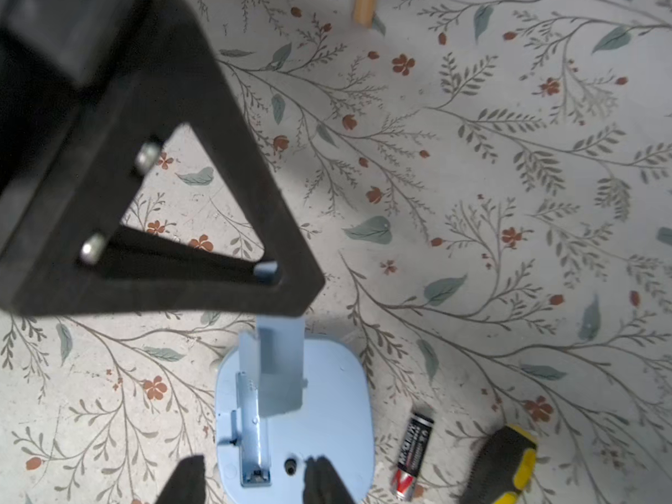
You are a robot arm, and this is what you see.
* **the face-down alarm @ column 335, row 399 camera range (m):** 0.21
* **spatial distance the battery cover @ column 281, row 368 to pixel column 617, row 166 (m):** 0.31
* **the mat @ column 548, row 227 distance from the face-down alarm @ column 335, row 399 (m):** 0.19
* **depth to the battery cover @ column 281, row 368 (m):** 0.11
